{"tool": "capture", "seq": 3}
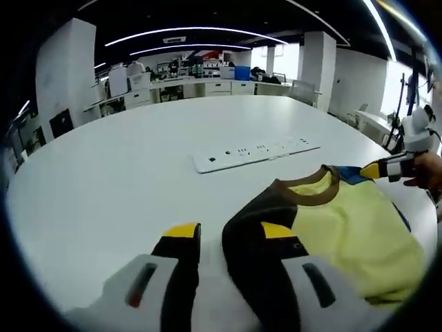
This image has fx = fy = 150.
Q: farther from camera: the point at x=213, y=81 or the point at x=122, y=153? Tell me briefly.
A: Farther: the point at x=213, y=81
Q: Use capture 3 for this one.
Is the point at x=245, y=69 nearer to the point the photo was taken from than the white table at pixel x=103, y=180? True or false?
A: false
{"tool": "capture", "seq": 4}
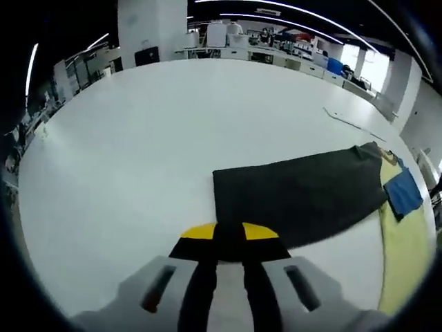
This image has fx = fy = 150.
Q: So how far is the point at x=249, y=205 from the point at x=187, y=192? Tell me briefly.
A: ~0.070 m
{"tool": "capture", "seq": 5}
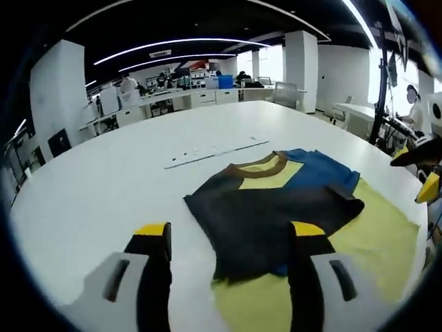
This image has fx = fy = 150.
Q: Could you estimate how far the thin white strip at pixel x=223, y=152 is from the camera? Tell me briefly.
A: 0.361 m from the camera.
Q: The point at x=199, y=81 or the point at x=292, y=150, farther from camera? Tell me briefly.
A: The point at x=199, y=81.
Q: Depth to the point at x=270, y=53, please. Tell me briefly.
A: 4.031 m or so.
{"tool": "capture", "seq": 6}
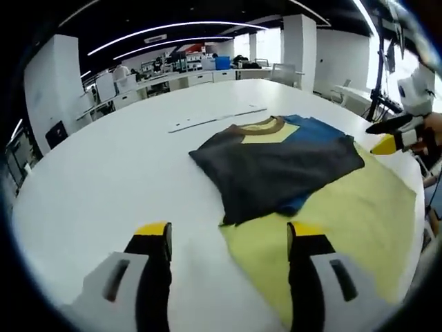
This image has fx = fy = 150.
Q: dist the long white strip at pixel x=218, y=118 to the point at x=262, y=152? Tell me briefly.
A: ~0.186 m
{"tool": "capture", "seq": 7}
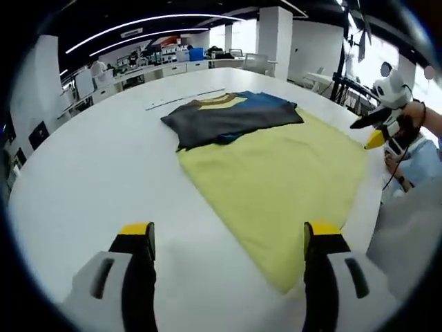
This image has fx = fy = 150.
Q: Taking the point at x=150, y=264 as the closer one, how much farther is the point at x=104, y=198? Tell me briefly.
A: I'd say 0.096 m.
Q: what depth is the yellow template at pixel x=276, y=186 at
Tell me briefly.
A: Depth: 0.182 m.
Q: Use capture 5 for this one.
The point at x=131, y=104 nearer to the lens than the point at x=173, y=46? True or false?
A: true
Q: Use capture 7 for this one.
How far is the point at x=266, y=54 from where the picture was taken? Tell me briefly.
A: Close to 3.239 m.
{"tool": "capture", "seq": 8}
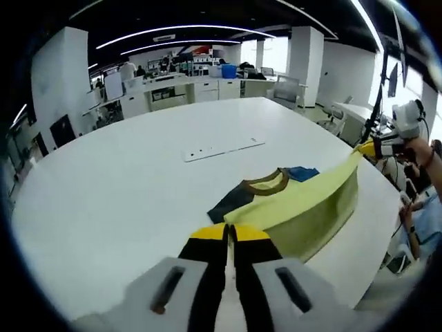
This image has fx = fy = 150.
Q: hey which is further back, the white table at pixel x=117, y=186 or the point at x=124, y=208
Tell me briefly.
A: Farther: the white table at pixel x=117, y=186
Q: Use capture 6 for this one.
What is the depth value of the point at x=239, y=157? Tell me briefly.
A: The camera is 0.232 m from the point at x=239, y=157.
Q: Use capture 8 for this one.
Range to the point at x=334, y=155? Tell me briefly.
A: Around 0.467 m.
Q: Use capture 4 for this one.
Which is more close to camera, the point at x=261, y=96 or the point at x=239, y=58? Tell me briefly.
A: The point at x=261, y=96 is closer to the camera.
